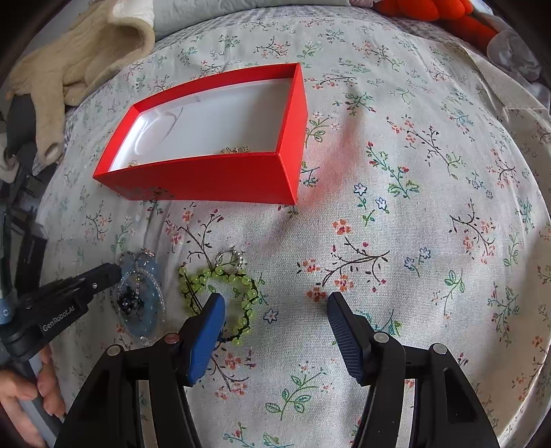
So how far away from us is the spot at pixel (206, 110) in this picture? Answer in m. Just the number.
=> 0.144
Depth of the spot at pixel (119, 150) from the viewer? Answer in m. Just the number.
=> 0.153
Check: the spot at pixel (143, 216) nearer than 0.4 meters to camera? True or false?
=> True.
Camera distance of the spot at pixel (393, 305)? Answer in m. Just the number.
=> 0.115
